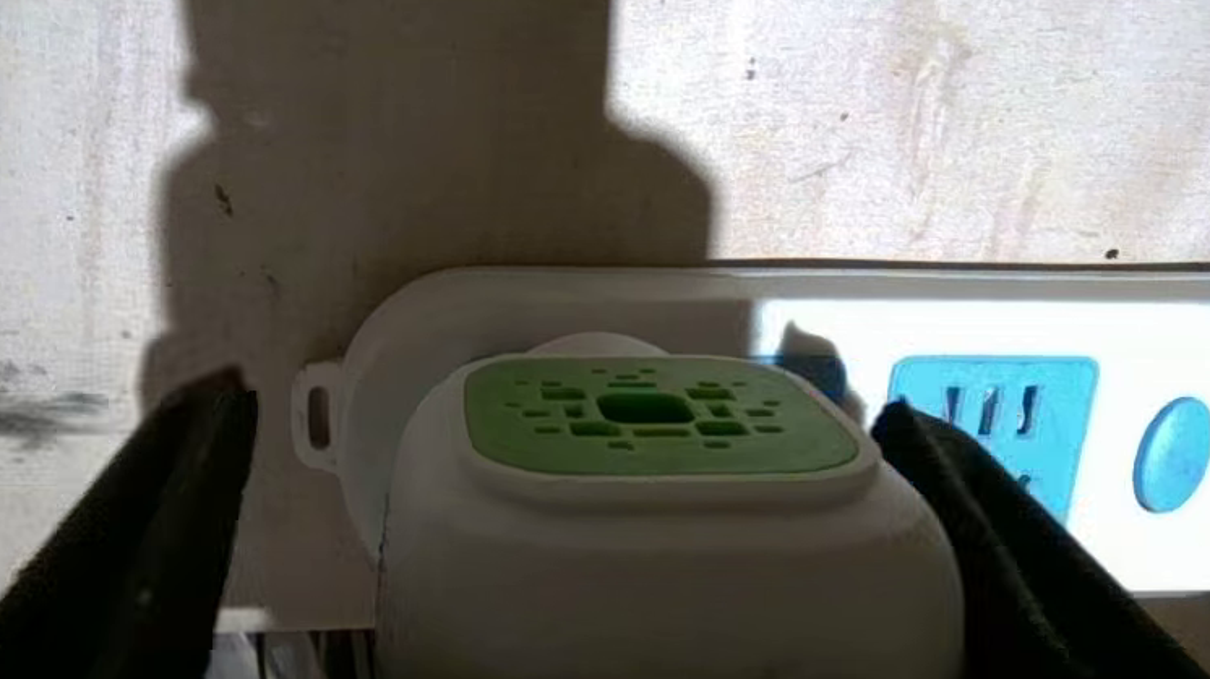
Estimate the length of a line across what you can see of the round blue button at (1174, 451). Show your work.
Real size ≈ 1.9 cm
Edges: (1157, 513), (1190, 397)
Size in pixels = √((1190 - 1157)² + (513 - 397)²) = 121 px
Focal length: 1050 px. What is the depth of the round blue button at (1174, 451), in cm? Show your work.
Depth = focal length · real size / size in pixels = 1050 · 1.9 / 121 = 16.5 cm
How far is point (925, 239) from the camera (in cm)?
18.6
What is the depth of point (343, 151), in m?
0.176
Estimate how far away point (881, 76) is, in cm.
17.6
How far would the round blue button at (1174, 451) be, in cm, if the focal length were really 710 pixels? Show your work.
Depth = focal length · real size / size in pixels = 710 · 1.9 / 121 = 11.1 cm
